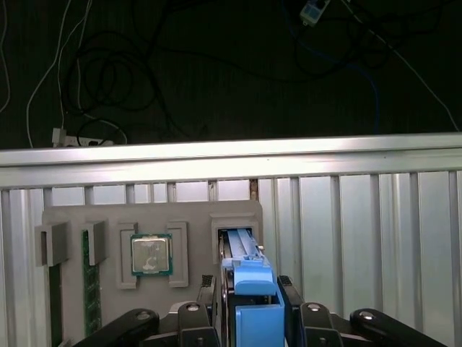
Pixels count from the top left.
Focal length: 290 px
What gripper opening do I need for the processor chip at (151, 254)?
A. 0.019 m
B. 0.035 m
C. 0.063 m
B
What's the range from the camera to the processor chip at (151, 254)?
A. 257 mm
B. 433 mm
A
